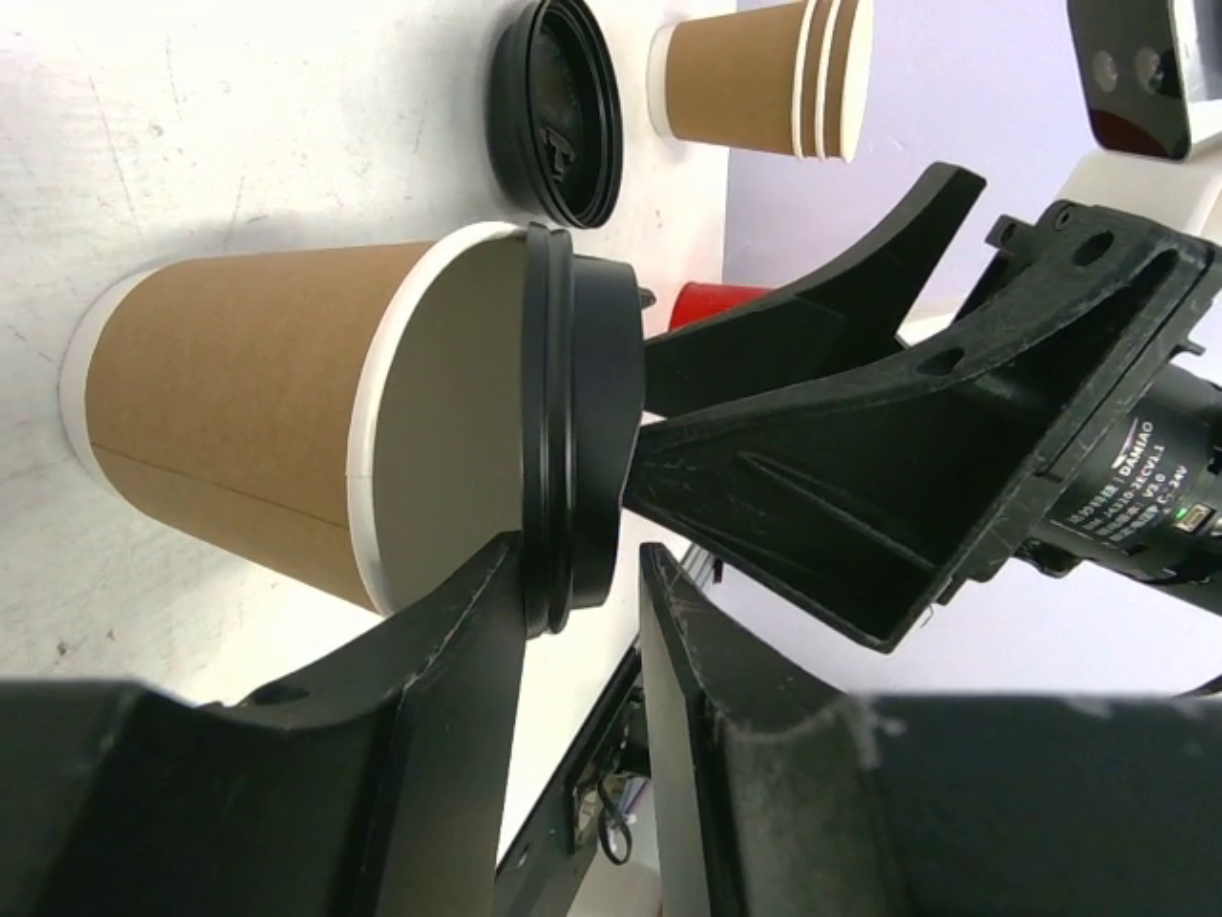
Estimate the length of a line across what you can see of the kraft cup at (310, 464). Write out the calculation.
Physical size ≈ 6.9 cm
Edge pixels: (284, 252), (327, 592)
Size in the image = √((327 - 284)² + (592 - 252)²) = 343 px
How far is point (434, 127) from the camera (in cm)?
26.3
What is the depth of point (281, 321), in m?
0.134
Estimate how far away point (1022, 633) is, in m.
0.771
